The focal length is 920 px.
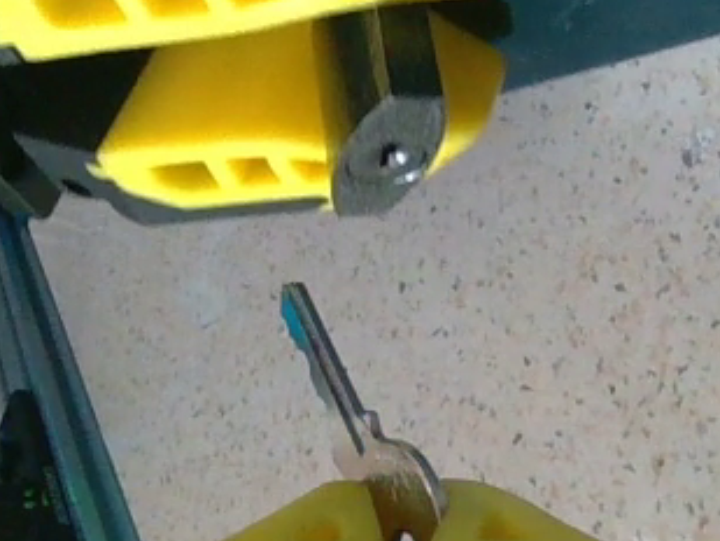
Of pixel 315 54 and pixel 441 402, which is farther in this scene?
pixel 441 402

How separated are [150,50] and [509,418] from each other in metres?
0.165

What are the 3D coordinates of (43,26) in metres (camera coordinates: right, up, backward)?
(-0.040, 0.031, -0.114)

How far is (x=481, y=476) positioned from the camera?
27.3 cm

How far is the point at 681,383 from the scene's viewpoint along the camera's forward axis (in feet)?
0.734

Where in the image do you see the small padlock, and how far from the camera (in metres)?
(390, 124), 0.114 metres

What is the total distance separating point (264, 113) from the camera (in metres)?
0.138

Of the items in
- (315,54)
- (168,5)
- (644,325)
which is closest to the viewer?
(168,5)

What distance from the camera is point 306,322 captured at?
0.106 metres

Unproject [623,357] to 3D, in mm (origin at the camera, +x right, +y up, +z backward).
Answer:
(69, -23, -238)

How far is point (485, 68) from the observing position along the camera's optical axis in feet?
0.442

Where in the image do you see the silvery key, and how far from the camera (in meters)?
(339, 399), 0.097 meters

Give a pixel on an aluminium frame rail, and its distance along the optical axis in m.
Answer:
(45, 376), 0.570 m

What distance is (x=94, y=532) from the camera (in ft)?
1.562

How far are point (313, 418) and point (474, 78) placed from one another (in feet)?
0.751

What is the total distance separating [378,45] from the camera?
0.112 meters

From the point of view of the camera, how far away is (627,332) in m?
0.238

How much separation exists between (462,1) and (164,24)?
4.6 cm

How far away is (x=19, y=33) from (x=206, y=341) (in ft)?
1.025

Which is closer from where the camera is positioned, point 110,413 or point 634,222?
point 634,222
